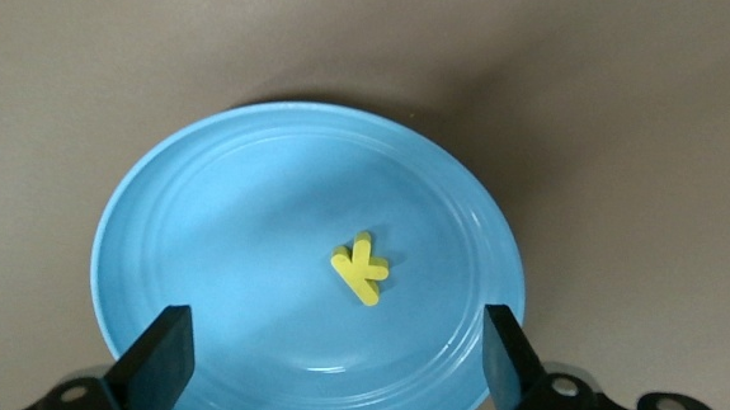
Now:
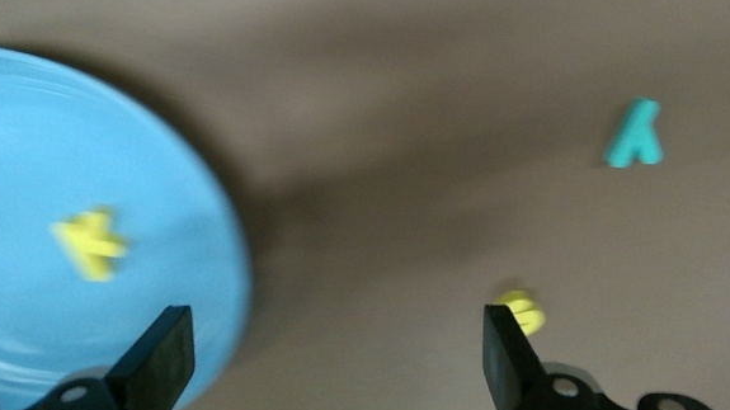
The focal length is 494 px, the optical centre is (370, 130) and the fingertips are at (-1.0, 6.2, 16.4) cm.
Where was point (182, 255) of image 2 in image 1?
[446, 264]
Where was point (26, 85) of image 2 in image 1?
[283, 127]
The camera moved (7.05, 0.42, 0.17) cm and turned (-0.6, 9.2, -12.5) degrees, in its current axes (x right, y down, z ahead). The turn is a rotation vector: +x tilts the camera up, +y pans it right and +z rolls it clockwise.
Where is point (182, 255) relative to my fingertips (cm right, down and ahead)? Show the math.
In image 1: (446, 264)
Lens distortion: small
Corrected for the turn = (446, 264) rotated by (0.6, -9.2, 12.5) degrees = (337, 262)
Shift in x = 337 - 182 = 155 px
Pixels from centre = 337 - 370 = -33 px
Depth = (focal length * move right - pixels from centre * move ahead) / shift = (494 * 7.05 - (-33) * 0.17) / 155 = (3482.7 - (-5.61)) / 155 = 3488.31 / 155 = 22.5 cm
Right of the camera ≈ -8.7 cm
Down from the camera ≈ 5.8 cm
From the fingertips = (right, down, depth) - fingertips = (-8.7, 5.8, 22.5) - (-1.0, 6.2, 16.4) = (-7.7, -0.4, 6.1) cm
Between the fingers? no
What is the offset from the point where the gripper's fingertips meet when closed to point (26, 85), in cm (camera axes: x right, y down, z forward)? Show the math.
In image 1: (283, 127)
Lens distortion: small
Corrected for the turn = (283, 127) rotated by (0.6, -9.2, 12.5) degrees = (202, 93)
Shift in x = 202 - 26 = 176 px
Pixels from centre = 202 - 370 = -168 px
Depth = (focal length * move right - pixels from centre * move ahead) / shift = (494 * 7.05 - (-168) * 0.17) / 176 = (3482.7 - (-28.56)) / 176 = 3511.26 / 176 = 20.0 cm
Right of the camera ≈ -14.2 cm
Down from the camera ≈ -1.8 cm
From the fingertips = (right, down, depth) - fingertips = (-14.2, -1.8, 20.0) - (-1.0, 6.2, 16.4) = (-13.2, -8.0, 3.6) cm
Between the fingers? no
